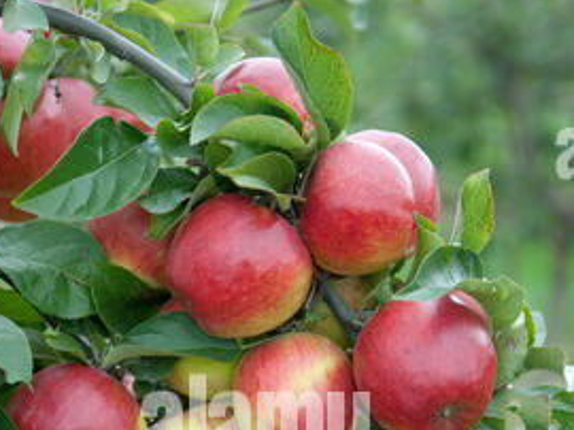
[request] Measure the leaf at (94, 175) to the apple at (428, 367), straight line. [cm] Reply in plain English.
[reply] Best guess: 19 cm.
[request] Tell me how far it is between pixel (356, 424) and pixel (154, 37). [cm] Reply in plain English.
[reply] Roughly 23 cm.
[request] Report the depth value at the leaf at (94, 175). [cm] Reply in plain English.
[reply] 93 cm or so.
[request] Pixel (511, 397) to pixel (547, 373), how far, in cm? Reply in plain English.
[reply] About 2 cm, straight-line.
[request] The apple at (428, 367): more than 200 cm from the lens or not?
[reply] no
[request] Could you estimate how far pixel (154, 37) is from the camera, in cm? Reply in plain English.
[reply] Pixel (154, 37) sits about 99 cm away.
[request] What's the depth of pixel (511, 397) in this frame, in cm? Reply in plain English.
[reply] Roughly 96 cm.
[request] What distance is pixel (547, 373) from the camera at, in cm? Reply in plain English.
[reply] Depth: 96 cm.
